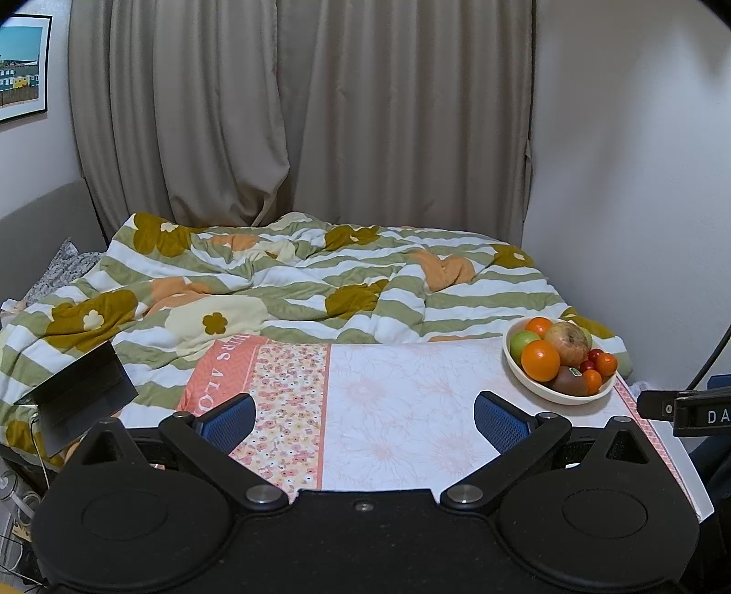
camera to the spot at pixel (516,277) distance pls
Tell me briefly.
Maybe 109.8 cm.
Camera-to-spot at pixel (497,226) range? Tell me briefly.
160.4 cm from the camera.
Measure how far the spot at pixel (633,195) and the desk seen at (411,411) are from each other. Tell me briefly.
About 97.0 cm.
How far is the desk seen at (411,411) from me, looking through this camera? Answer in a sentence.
The desk seen at (411,411) sits about 42.0 cm away.
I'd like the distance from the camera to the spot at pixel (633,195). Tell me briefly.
About 75.8 cm from the camera.
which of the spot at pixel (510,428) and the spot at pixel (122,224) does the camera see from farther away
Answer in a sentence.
The spot at pixel (122,224), it's more distant.
